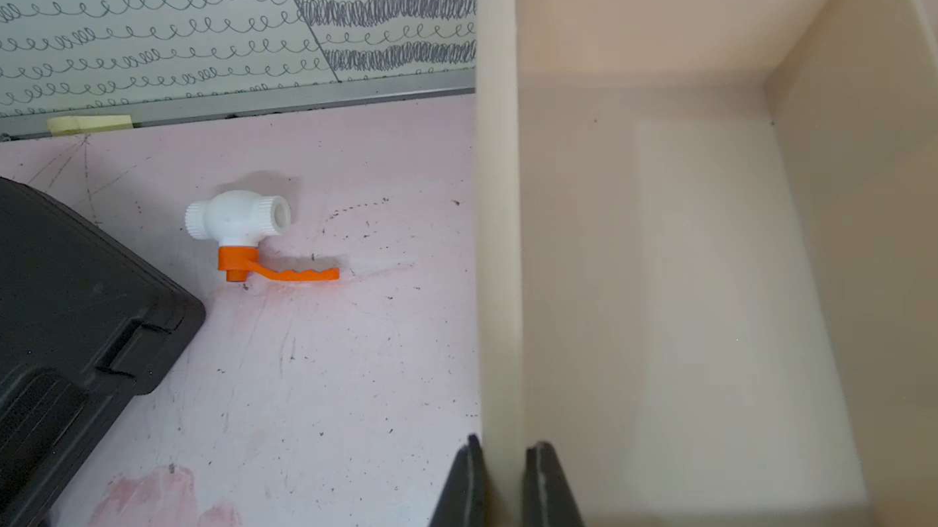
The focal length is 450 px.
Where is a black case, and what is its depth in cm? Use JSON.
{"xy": [30, 323], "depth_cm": 29.3}
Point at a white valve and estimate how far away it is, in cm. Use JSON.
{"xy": [242, 216], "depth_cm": 34.5}
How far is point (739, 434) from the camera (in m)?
0.137
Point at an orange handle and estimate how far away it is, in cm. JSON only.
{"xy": [237, 259], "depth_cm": 34.7}
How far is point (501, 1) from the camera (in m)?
0.104
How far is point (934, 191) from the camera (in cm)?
10.6
